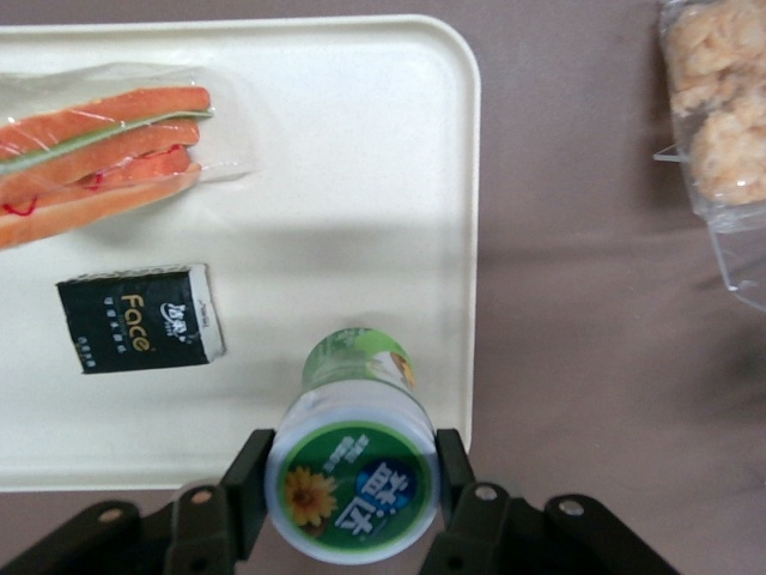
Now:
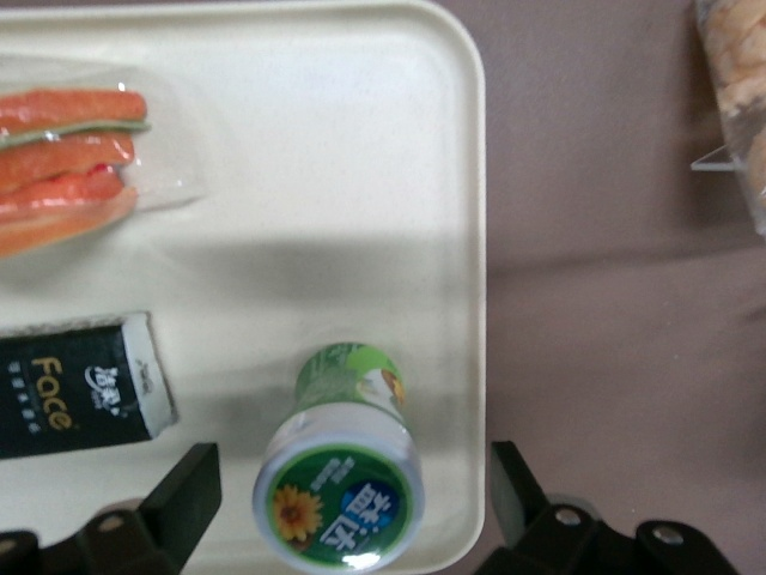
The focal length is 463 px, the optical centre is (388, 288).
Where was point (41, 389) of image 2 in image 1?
[128, 319]
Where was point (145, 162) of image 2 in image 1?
[207, 143]
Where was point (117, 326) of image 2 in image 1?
[185, 272]
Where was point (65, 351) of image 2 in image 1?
[146, 290]
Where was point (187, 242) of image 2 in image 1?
[238, 208]
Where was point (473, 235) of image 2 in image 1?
[468, 210]
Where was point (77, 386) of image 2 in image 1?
[154, 317]
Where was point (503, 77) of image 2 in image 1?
[497, 79]
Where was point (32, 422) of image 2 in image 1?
[121, 344]
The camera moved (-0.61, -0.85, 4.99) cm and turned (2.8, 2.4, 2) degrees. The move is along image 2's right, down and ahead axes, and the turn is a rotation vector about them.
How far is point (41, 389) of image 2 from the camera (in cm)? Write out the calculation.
In image 1: (128, 319)
Lens distortion: small
With the camera's turn undone = (128, 319) rotated by (-2.8, -2.4, -2) degrees = (102, 353)
Shift in x = 102 - 41 = 61 px
Pixels from centre = 102 - 388 = -286 px
Depth = (focal length * move right - pixels from centre * move ahead) / shift = (463 * (-0.61) - (-286) * 4.99) / 61 = (-282.43 - (-1427.14)) / 61 = 1144.71 / 61 = 18.8 cm
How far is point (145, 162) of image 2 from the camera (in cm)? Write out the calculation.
In image 1: (207, 143)
Lens distortion: small
With the camera's turn undone = (207, 143) rotated by (-2.8, -2.4, -2) degrees = (182, 172)
Shift in x = 182 - 145 = 37 px
Pixels from centre = 182 - 388 = -206 px
Depth = (focal length * move right - pixels from centre * move ahead) / shift = (463 * (-0.61) - (-206) * 4.99) / 37 = (-282.43 - (-1027.94)) / 37 = 745.51 / 37 = 20.1 cm
